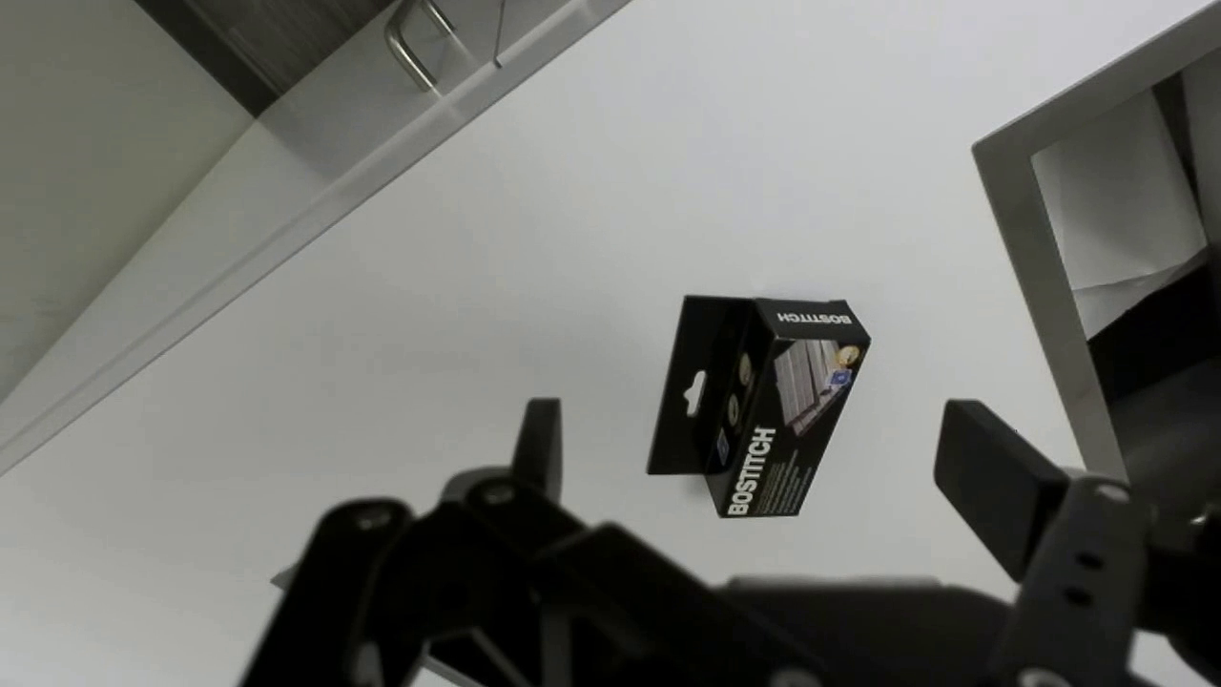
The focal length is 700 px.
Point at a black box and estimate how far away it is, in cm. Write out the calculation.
Position in the image: (748, 418)
Edge pixels: (666, 382), (836, 420)
Size in pixels = √((836 - 666)² + (420 - 382)²) = 174 px
True size ≈ 7.7 cm
Distance from the camera = focal length · true size / size in pixels = 700 · 7.7 / 174 = 31.0 cm
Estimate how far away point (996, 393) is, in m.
0.352
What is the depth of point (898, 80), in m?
0.251
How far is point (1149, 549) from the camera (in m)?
0.100
